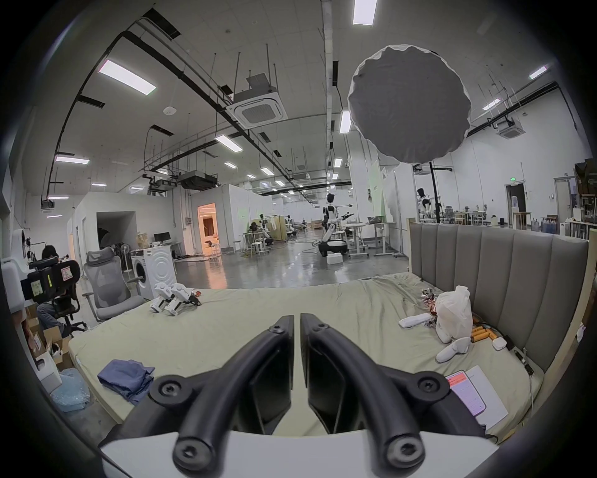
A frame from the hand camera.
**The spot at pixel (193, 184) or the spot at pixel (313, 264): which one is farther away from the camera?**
The spot at pixel (193, 184).

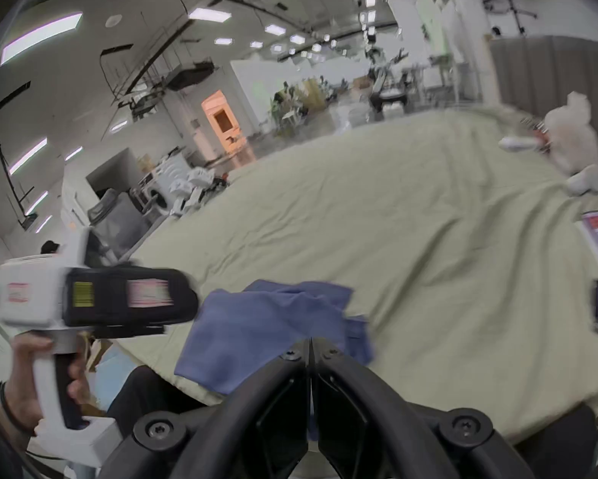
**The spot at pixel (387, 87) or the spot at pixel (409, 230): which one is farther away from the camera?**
The spot at pixel (387, 87).

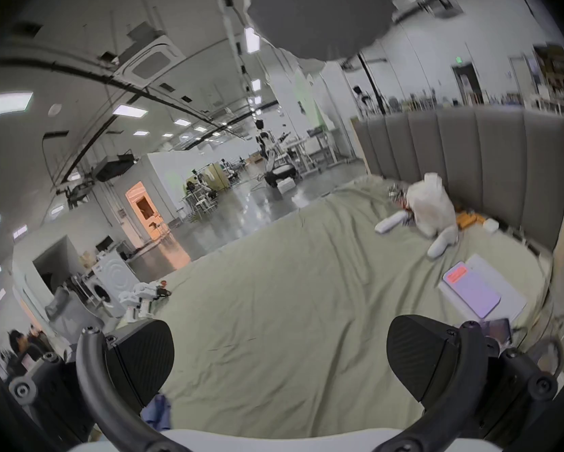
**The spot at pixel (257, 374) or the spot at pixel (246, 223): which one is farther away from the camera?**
The spot at pixel (246, 223).

